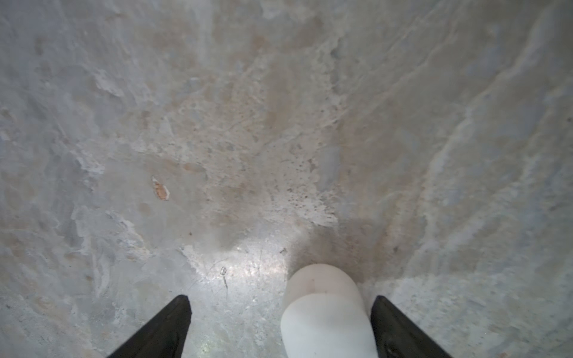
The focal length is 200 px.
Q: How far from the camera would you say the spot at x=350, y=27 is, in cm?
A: Close to 7.6 cm.
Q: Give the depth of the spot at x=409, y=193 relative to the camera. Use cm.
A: The depth is 9.1 cm.
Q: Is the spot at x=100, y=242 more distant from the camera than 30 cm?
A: No
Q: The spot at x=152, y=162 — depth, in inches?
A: The spot at x=152, y=162 sits about 4.1 in away.
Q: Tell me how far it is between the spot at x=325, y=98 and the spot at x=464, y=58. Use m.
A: 0.051 m
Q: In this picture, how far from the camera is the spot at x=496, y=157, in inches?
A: 3.2 in.
